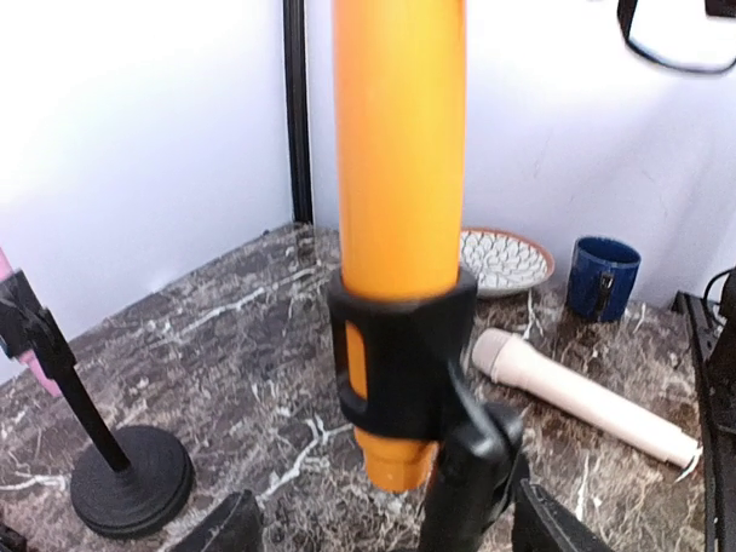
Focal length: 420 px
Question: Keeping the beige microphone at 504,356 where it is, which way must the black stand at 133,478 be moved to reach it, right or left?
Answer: right

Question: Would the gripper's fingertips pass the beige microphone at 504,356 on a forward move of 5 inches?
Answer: no

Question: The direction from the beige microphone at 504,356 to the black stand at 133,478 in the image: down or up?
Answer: down

